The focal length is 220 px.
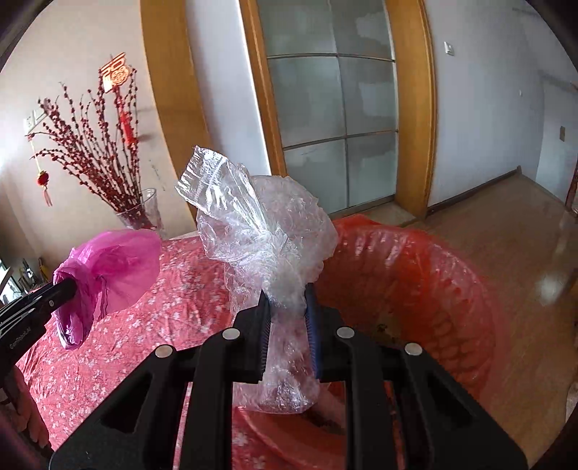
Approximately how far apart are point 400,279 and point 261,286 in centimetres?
24.1

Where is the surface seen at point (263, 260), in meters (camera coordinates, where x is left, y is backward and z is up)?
(0.014, -0.122, -0.014)

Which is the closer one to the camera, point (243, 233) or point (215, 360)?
point (215, 360)

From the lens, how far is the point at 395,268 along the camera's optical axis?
0.280 m

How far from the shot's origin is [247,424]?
0.409 ft

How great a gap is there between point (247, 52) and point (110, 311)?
32.96 inches

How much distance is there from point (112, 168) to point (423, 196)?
1.605 meters

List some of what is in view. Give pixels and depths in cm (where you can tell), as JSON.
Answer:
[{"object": "red-lined wastebasket", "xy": [415, 289], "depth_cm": 26.8}, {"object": "clear bag", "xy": [264, 231]}]

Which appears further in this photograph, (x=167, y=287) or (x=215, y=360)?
(x=167, y=287)

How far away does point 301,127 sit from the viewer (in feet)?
3.661

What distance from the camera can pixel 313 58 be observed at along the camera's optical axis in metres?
0.903

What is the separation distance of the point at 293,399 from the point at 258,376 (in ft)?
0.153

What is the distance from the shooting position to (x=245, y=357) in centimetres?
6.9

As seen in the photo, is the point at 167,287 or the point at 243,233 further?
the point at 167,287

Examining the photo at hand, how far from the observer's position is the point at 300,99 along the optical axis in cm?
102.5

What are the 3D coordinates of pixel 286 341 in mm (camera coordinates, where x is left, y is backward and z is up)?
(1, -104, -54)

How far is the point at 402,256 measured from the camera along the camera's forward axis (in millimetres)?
267

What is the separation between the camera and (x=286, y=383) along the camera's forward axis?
94mm
